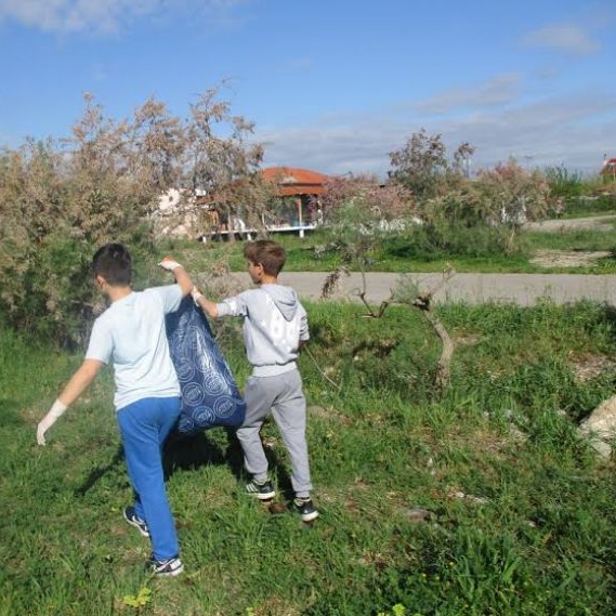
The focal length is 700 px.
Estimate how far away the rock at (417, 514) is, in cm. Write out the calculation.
Edge pixels: (404, 514), (431, 514)
Real size ~ 15.3 cm
Apparent size = 431 - 404 = 27 px
Distance = focal length * real size / apparent size = 700 * 15.3 / 27 = 396.7 cm
